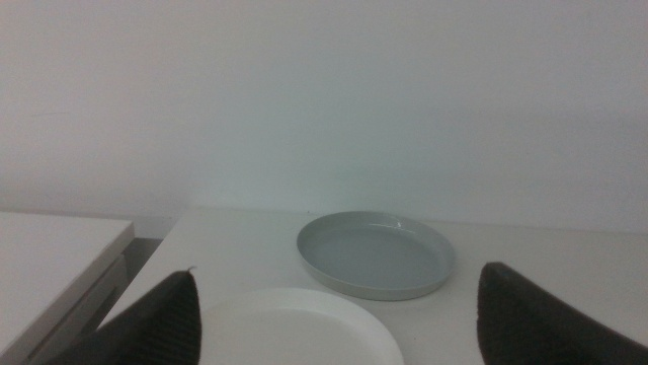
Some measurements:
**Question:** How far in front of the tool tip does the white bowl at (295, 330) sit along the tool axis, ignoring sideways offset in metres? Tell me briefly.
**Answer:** 0.237 meters forward.

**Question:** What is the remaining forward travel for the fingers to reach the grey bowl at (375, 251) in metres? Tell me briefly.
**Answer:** 0.386 meters more.

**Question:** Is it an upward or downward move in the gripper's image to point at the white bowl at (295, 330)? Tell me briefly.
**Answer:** Move down in the image.

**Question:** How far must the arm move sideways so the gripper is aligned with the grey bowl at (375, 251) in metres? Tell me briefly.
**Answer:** Looks like 0.059 meters right.

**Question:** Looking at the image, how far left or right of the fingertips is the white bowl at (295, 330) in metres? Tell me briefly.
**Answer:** About 0.031 meters left.

